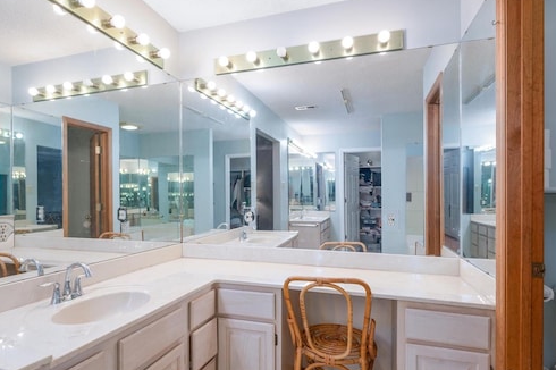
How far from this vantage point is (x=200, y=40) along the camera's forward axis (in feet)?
8.32

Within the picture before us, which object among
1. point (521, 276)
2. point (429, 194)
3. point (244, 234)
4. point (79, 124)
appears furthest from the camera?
point (244, 234)

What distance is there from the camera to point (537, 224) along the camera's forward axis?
4.52 feet

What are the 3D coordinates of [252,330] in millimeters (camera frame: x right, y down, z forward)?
(-143, 791, 1685)

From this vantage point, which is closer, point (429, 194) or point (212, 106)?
point (429, 194)

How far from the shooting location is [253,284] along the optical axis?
1.70 metres

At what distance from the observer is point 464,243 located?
6.01 ft

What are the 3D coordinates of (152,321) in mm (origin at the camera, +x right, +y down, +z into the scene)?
(-528, 574, 1273)

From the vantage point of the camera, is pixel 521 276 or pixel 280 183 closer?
pixel 521 276

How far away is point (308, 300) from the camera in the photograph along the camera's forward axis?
2.13 m

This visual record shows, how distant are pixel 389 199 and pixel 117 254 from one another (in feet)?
5.75

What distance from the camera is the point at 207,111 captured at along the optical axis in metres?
2.60

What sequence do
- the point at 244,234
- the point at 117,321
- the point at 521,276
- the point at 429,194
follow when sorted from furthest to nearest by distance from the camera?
the point at 244,234 → the point at 429,194 → the point at 521,276 → the point at 117,321

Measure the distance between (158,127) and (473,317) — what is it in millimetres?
2206

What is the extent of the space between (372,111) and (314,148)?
17.9 inches

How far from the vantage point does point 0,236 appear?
1.21m

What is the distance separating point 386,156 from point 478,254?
0.78m

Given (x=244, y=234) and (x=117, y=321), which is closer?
(x=117, y=321)

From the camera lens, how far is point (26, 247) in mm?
1324

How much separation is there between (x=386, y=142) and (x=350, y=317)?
1185mm

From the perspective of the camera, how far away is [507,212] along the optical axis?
1396 millimetres

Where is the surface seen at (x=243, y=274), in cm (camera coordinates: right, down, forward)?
(-21, 54, 189)

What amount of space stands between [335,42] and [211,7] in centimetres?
90
